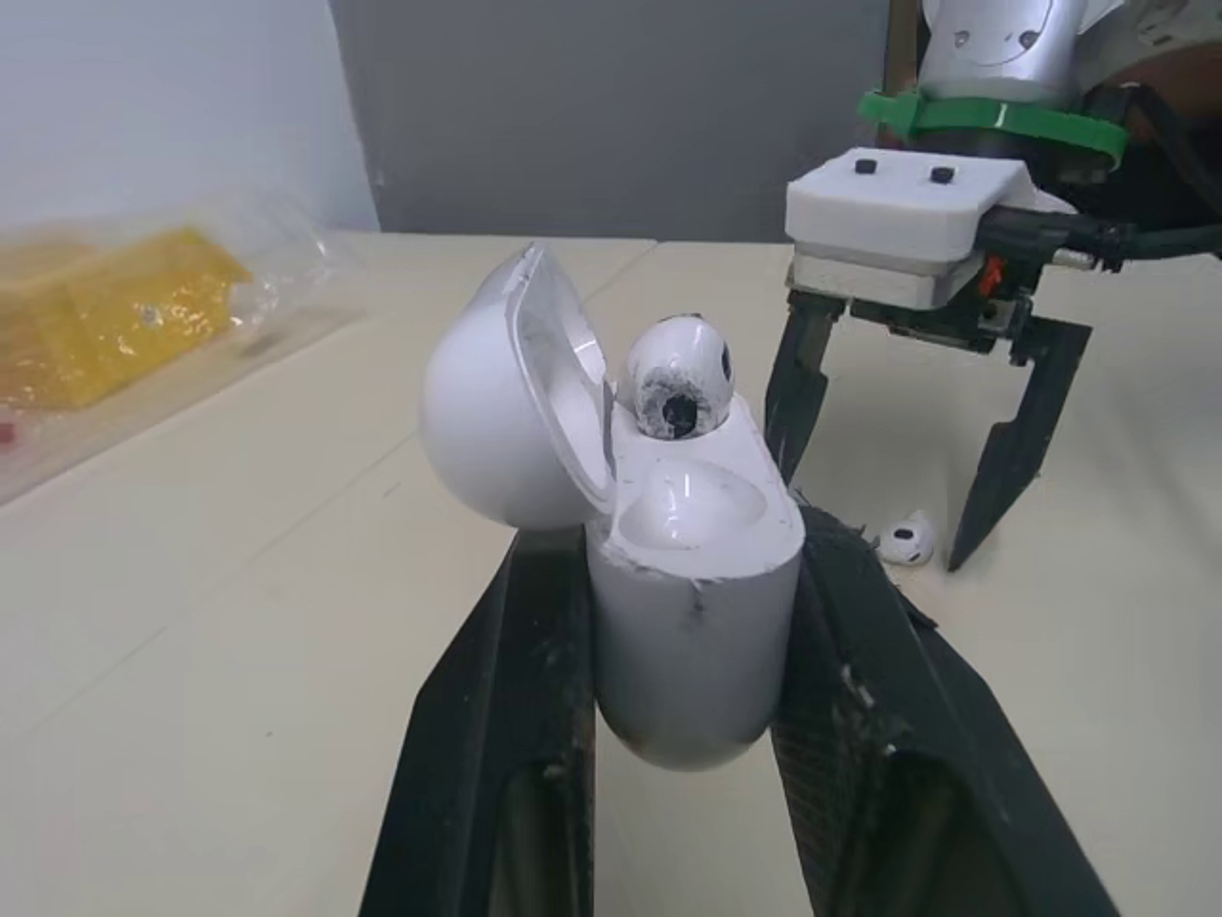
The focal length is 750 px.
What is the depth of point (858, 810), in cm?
6.0
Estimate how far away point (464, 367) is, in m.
0.066
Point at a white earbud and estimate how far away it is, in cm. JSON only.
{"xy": [905, 543], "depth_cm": 24.6}
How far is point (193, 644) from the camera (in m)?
0.252
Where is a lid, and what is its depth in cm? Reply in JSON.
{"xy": [516, 438], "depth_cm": 6.5}
